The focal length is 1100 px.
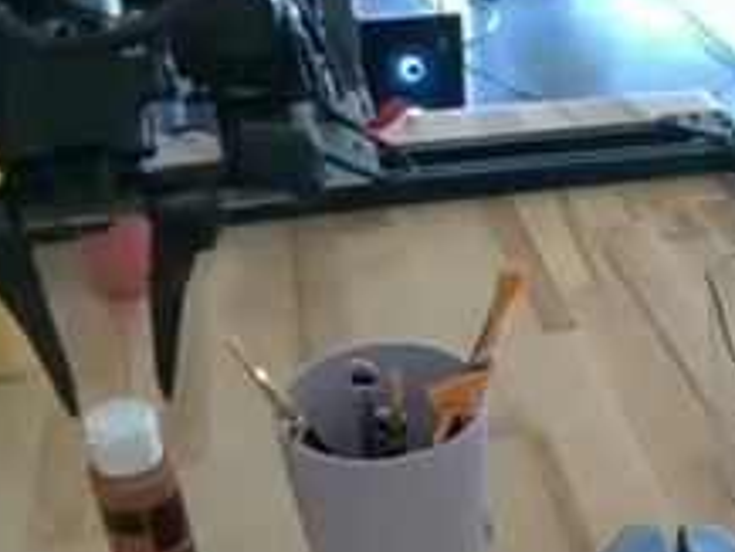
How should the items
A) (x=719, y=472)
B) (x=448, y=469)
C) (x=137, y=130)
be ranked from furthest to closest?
(x=719, y=472) > (x=137, y=130) > (x=448, y=469)

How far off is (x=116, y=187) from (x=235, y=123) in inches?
2.13

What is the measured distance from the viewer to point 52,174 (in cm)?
45.6

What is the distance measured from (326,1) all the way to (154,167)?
140.4cm

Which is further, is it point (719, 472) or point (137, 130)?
point (719, 472)

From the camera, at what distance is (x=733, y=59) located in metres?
3.38

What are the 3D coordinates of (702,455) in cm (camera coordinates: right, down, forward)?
(17.5, 9.3, 54.8)

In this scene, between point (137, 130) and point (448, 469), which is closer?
point (448, 469)

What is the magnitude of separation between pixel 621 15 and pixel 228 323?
339.2cm

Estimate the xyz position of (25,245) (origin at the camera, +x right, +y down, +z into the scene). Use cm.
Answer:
(-12.6, -1.0, 45.3)

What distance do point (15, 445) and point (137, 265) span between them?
0.17 m

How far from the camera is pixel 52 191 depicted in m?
0.46

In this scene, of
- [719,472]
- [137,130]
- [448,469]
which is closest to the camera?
[448,469]

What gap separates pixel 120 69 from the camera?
1.396ft

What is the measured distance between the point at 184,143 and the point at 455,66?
2107mm

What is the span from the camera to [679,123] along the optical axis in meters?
0.90

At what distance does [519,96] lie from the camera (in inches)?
125.39

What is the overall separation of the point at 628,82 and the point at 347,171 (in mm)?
2540

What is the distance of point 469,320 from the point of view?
0.69 m

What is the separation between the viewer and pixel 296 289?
742mm

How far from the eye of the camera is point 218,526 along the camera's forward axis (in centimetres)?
54.3

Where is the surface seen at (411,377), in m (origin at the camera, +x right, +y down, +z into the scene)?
(0.017, 0.037, 0.403)
